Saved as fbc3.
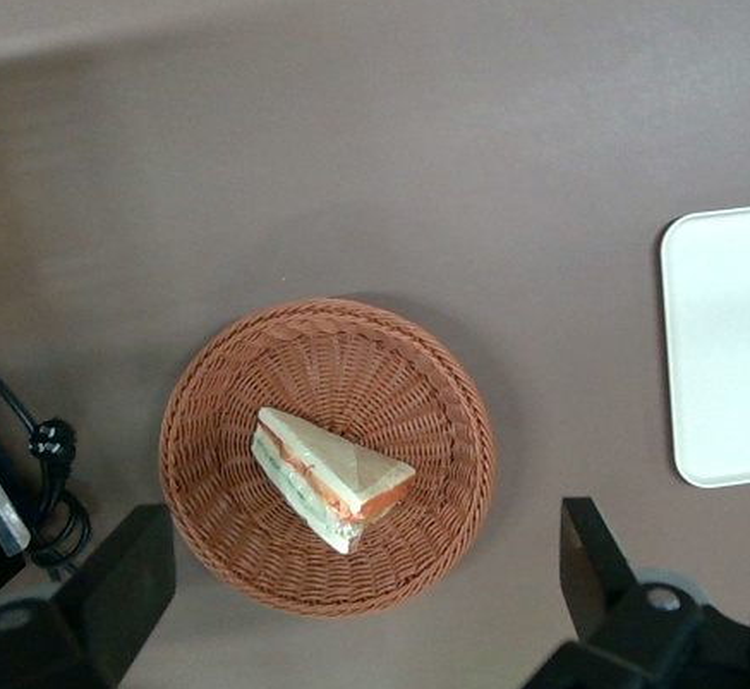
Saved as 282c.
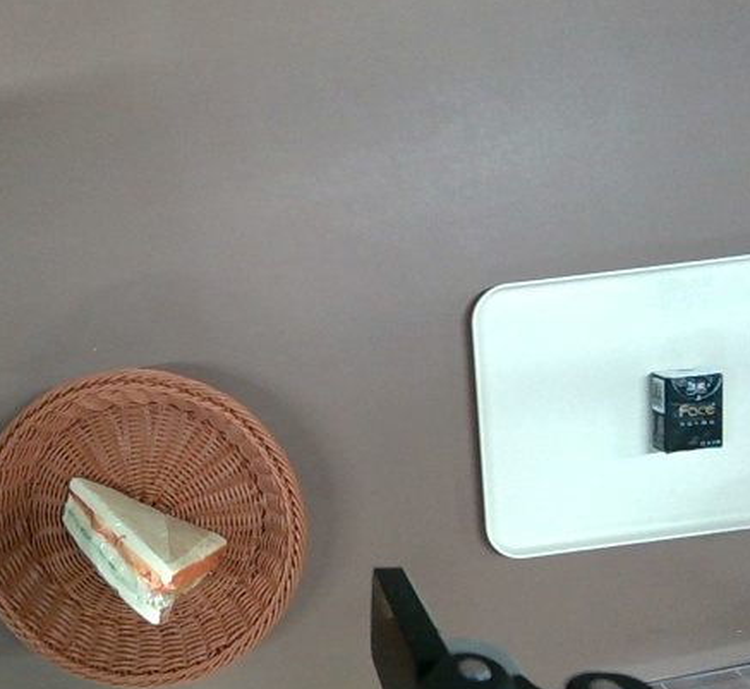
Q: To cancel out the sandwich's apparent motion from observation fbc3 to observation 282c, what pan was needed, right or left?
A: left
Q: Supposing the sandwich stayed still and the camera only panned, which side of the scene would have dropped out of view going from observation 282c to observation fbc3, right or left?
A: right
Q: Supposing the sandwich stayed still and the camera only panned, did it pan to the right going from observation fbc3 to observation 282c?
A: yes
